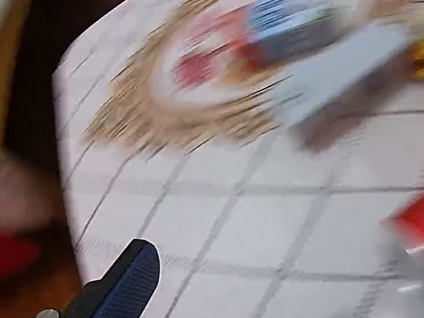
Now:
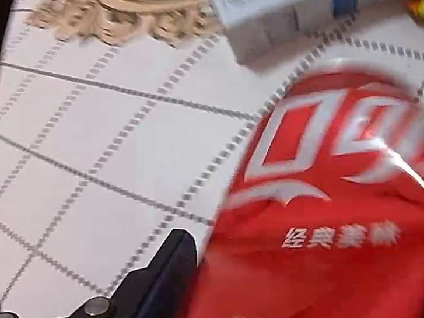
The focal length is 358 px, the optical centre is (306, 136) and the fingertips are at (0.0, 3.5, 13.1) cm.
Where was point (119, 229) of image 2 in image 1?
[234, 302]
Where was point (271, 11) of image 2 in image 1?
[324, 105]
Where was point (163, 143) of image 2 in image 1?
[256, 227]
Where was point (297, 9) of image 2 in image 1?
[341, 98]
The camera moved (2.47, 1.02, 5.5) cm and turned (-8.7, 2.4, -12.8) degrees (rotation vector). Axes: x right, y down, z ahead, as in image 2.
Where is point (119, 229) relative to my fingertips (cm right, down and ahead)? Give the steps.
Match in image 1: (234, 302)
Lens distortion: too large to triangulate
Depth by eye: about 16.1 cm
Right of the camera: about -9.6 cm
Down from the camera: about 4.8 cm
Offset = (right, down, depth) - fingertips = (-9.6, 4.8, 16.1) - (0.0, 3.5, 13.1) = (-9.6, 1.3, 3.0) cm
Between the fingers? no
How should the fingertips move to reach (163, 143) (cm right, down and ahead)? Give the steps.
Match in image 1: (256, 227)
Lens distortion: too large to triangulate
Depth by eye: about 17.6 cm
Right of the camera: about -7.5 cm
Down from the camera: about 0.4 cm
Offset = (right, down, depth) - fingertips = (-7.5, 0.4, 17.6) - (0.0, 3.5, 13.1) = (-7.5, -3.1, 4.5) cm
Between the fingers? no
